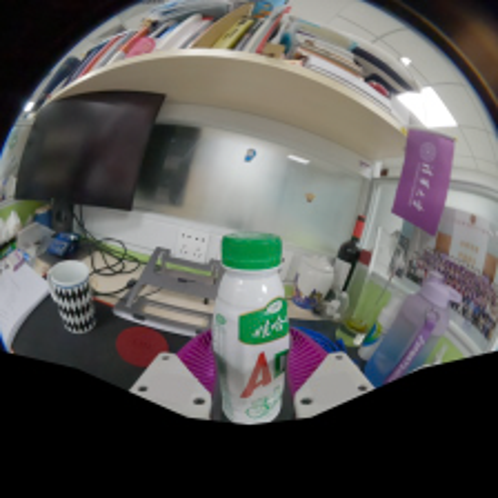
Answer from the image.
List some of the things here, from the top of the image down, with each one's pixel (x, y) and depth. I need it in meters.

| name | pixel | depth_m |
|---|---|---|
| white power outlet | [192, 245] | 0.493 |
| wine bottle | [347, 256] | 0.485 |
| white power outlet | [283, 272] | 0.537 |
| gray laptop stand | [154, 274] | 0.372 |
| red round coaster | [141, 345] | 0.237 |

